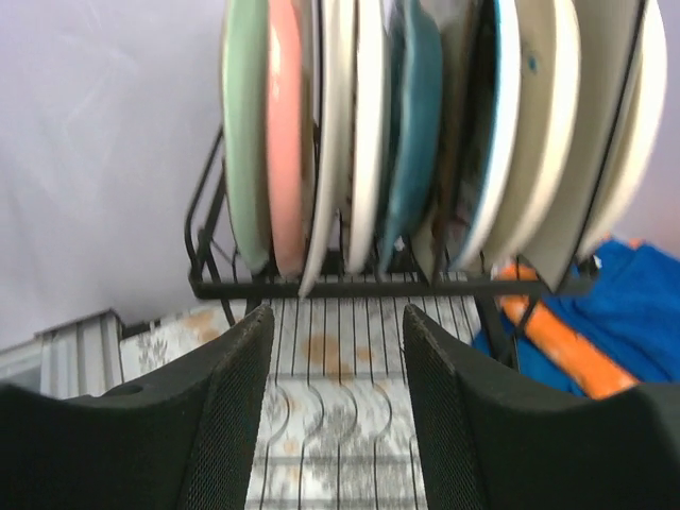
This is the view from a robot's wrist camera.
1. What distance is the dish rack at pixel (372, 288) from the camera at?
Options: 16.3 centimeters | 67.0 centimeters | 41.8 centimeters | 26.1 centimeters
26.1 centimeters
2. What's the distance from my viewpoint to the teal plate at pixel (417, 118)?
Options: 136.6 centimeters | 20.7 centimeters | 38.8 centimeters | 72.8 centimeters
20.7 centimeters
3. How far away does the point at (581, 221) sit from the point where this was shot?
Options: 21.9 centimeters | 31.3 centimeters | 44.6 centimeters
21.9 centimeters
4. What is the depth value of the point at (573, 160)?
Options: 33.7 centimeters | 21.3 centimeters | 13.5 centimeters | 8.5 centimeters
21.3 centimeters
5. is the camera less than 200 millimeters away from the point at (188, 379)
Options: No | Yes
Yes
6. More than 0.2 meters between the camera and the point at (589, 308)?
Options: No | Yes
Yes
